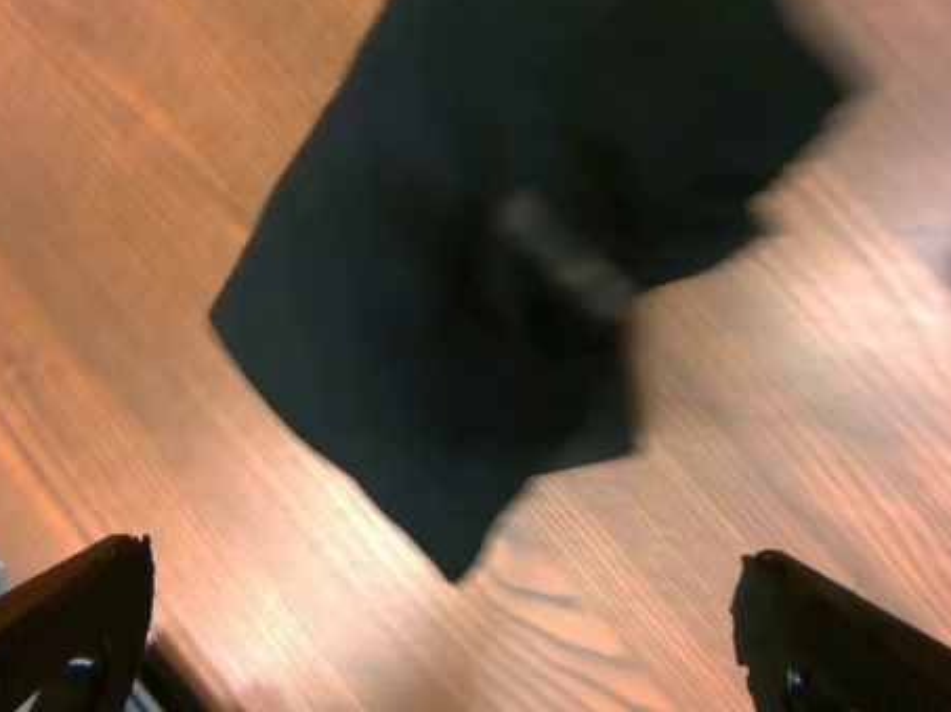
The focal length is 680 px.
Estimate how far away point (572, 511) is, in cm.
26.0
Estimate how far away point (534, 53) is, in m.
0.209
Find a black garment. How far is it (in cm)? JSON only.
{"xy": [584, 95], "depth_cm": 20.5}
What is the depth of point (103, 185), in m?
0.308
